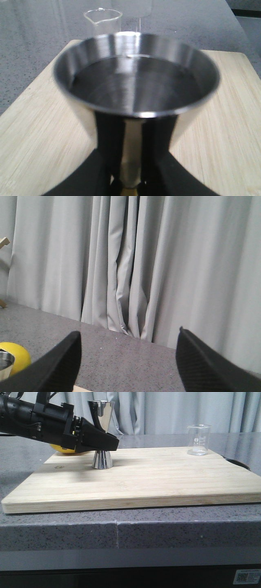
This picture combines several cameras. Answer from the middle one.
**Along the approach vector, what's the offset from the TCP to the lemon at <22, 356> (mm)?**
220 mm

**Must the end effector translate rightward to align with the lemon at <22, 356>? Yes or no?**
no

